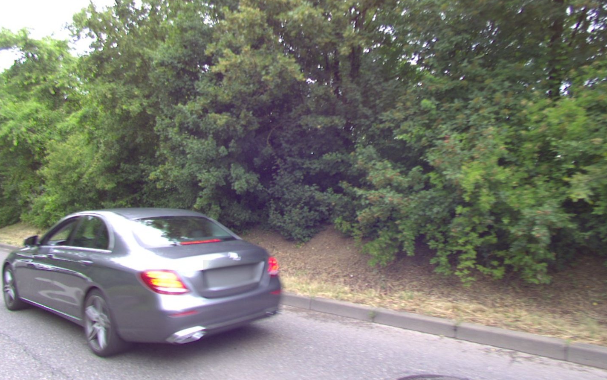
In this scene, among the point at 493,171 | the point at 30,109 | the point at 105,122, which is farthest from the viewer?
the point at 30,109

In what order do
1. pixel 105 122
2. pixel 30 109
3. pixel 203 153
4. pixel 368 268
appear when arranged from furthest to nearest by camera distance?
pixel 30 109 → pixel 105 122 → pixel 203 153 → pixel 368 268

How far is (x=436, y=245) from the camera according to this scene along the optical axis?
289 inches

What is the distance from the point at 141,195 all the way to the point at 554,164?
1185 cm

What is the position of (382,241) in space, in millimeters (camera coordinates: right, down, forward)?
(1342, 848, 7314)

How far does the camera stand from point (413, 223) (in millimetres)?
6538

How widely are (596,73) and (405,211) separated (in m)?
3.01

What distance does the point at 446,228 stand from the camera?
20.9 ft

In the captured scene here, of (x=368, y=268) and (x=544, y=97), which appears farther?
(x=368, y=268)

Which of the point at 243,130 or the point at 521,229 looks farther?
the point at 243,130

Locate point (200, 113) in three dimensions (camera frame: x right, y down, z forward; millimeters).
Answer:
(-2506, -1802, 10236)

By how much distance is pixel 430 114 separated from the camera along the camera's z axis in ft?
22.9

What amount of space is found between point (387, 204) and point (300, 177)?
8.19 feet

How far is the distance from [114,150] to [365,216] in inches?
322

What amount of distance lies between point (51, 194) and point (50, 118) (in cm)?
398

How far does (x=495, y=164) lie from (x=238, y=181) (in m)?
4.99

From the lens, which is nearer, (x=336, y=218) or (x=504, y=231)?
(x=504, y=231)

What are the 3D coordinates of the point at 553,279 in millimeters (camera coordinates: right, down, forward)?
(3050, 1058, 5337)

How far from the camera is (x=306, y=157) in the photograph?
912 cm

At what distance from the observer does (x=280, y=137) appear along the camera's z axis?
9492 millimetres

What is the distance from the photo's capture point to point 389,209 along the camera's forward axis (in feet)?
22.6

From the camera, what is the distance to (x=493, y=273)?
588 centimetres

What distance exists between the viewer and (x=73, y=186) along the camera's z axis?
18.4 m
